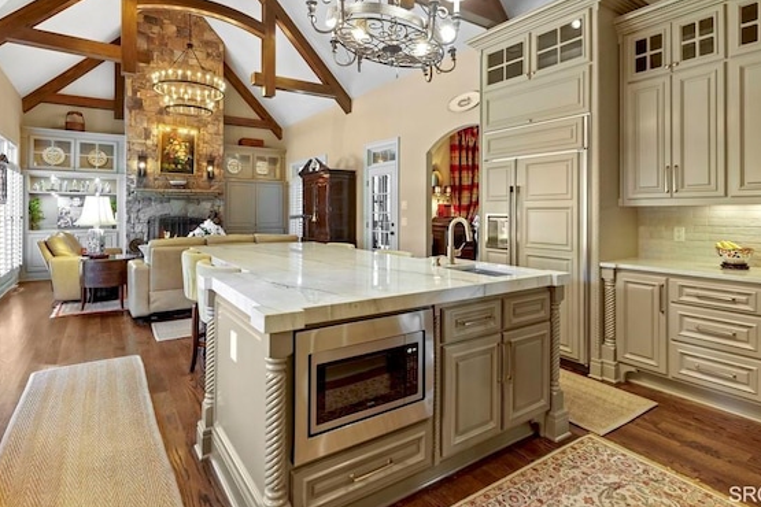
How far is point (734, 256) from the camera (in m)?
2.963
